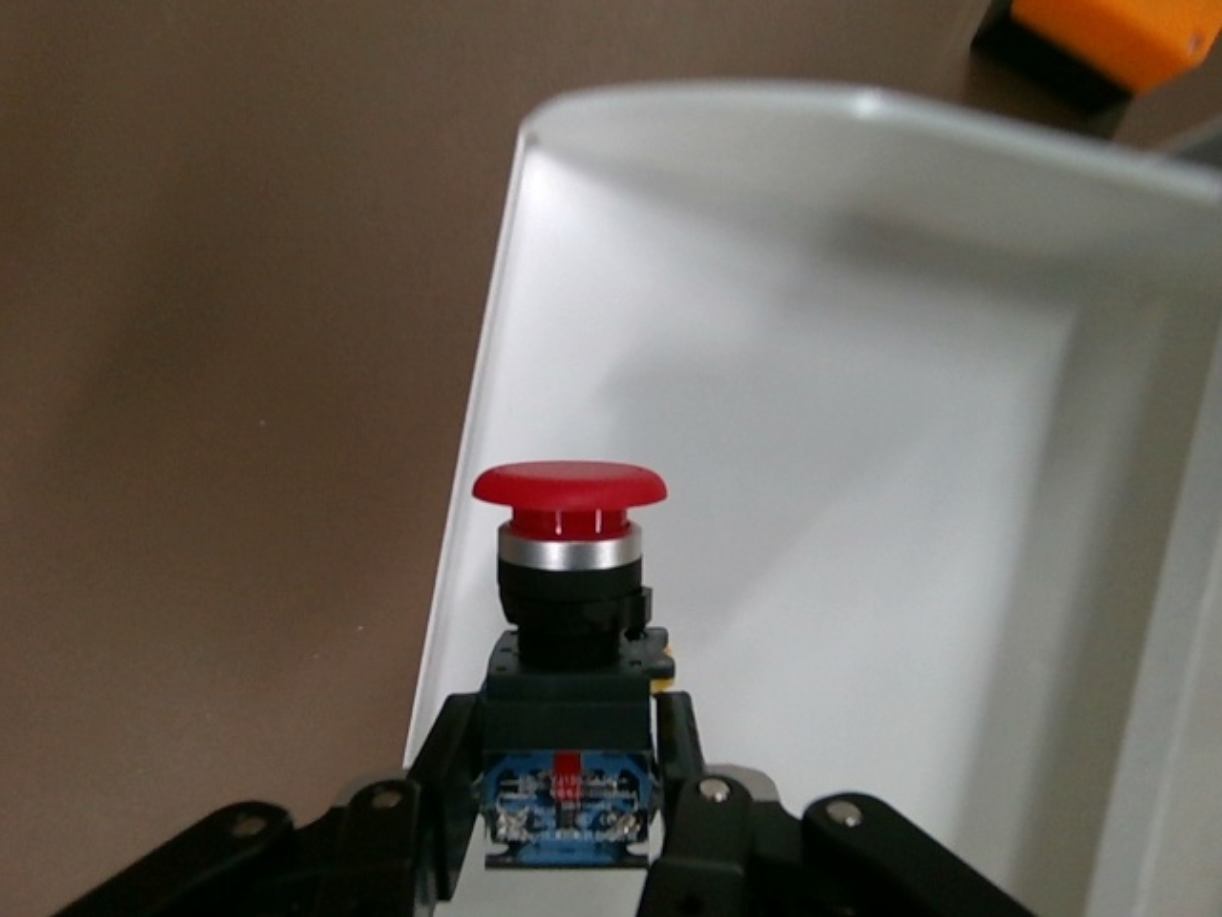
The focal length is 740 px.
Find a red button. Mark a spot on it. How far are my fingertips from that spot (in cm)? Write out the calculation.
Where the fingertips would meet: pixel (566, 730), depth ~ 16.4 cm
Red button: pixel (566, 501), depth ~ 13.6 cm
Ahead = object depth - fingertip depth = 13.6 - 16.4 = -2.8 cm
Right of the fingertips ~ 0.2 cm
Down from the fingertips ~ -5.2 cm
Total distance = sqrt(ahead**2 + right**2 + down**2) = sqrt((-2.8)**2 + 0.2**2 + (-5.2)**2) = 5.9 cm
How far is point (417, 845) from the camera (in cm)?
10.3
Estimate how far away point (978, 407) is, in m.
0.224
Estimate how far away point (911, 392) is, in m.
0.222
